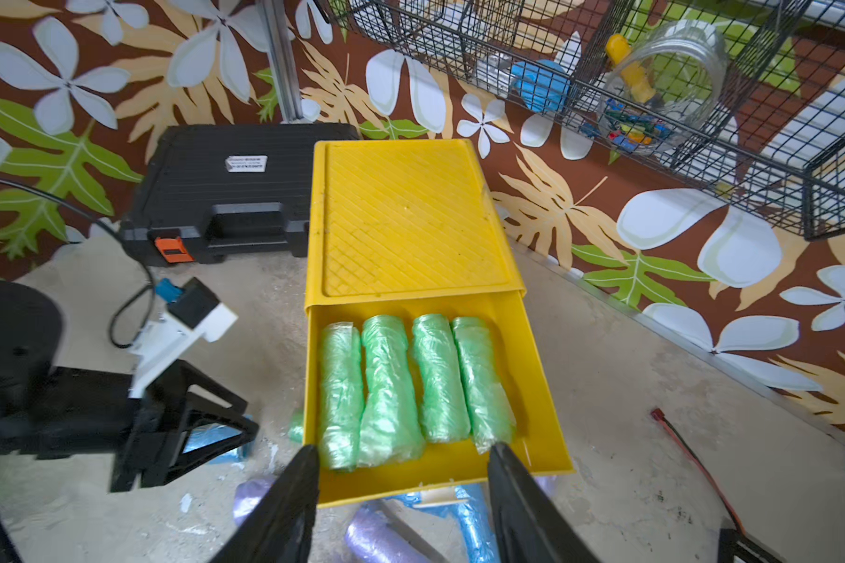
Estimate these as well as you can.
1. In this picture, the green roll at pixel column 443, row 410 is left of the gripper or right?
right
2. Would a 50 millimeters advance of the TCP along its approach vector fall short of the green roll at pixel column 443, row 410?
yes
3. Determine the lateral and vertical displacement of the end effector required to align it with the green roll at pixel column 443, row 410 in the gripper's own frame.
right by 31 millimeters; down by 110 millimeters
